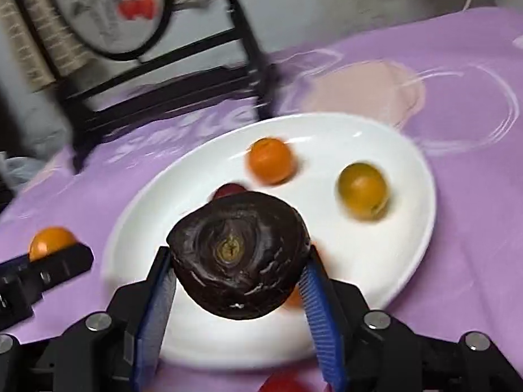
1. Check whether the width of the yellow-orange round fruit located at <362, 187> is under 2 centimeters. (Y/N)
N.
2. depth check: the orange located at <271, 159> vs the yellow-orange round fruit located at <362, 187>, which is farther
That's the orange.
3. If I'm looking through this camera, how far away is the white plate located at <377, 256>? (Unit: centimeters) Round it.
Maybe 21 centimeters.
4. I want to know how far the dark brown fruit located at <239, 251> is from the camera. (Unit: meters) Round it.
Maybe 0.11 meters.
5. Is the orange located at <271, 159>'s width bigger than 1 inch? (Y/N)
Y.
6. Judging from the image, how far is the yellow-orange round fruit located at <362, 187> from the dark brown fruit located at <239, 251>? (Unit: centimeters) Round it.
They're about 14 centimeters apart.
